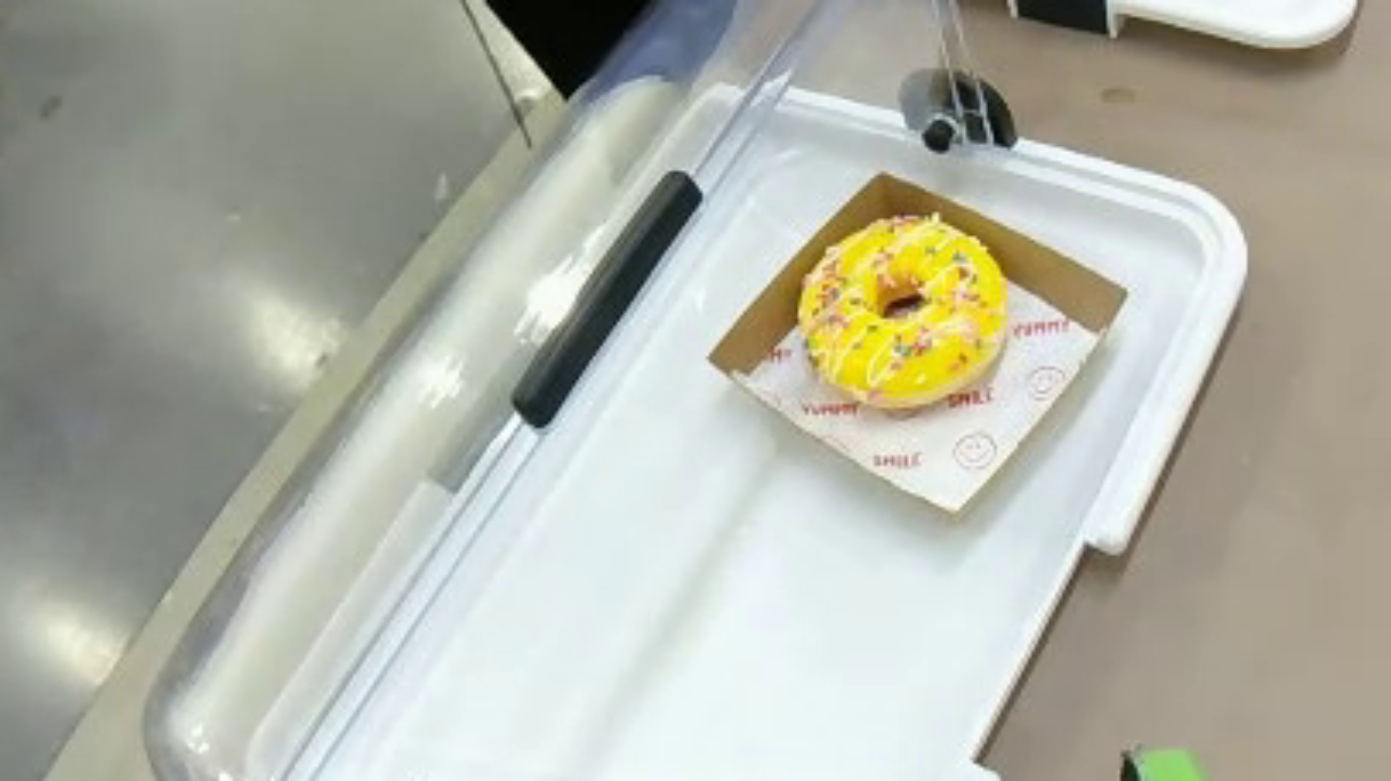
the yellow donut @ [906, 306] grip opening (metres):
0.09
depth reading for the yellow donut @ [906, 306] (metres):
0.55
